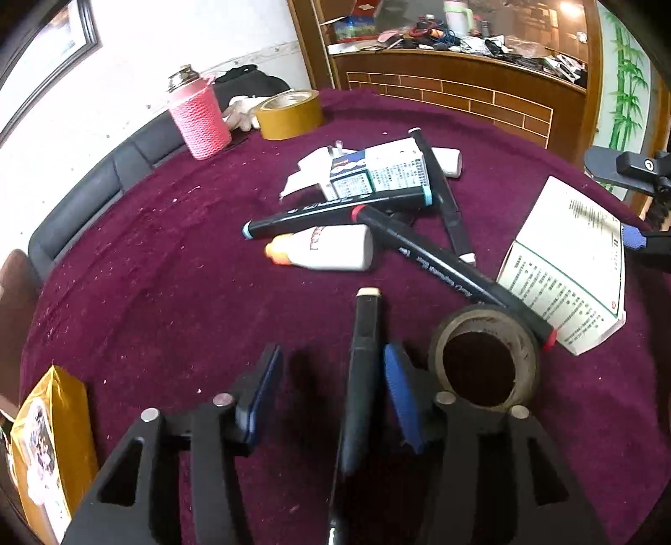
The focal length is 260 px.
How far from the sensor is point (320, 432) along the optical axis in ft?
0.35

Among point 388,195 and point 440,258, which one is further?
point 388,195

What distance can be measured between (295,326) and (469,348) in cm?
9.6

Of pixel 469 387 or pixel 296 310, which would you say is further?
pixel 296 310

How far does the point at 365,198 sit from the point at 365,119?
245 mm

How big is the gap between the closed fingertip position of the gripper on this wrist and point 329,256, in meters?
0.05

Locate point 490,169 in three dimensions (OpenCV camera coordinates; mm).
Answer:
(157, -113, 206)

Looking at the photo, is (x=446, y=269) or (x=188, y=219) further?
(x=188, y=219)

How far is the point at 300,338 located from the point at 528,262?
0.414ft

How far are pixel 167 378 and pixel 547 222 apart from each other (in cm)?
25.1

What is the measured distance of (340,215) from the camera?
174 mm

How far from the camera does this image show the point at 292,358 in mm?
134

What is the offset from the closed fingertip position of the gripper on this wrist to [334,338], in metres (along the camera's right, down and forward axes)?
(0.000, -0.004, 0.006)

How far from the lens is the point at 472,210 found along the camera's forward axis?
17.6 centimetres

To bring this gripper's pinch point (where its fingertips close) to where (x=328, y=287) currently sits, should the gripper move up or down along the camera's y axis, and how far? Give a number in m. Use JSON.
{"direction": "up", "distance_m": 0.032}

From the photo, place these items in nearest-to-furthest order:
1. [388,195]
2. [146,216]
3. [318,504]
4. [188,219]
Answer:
[318,504] → [388,195] → [188,219] → [146,216]

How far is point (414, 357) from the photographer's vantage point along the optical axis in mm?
121

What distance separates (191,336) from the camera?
15.5 cm

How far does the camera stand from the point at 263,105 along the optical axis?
33.7cm

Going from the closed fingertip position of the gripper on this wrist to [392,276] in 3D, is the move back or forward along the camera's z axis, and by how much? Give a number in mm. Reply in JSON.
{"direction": "forward", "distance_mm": 23}

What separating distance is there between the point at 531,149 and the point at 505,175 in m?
0.10

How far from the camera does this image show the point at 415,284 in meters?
0.15

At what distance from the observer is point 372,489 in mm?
86

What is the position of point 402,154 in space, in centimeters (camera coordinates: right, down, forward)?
(4.7, -8.8, 15.7)

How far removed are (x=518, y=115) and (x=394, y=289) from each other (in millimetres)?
861

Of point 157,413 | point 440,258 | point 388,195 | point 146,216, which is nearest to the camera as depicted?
point 157,413

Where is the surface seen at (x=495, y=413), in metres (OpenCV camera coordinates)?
(0.052, 0.043, 0.064)
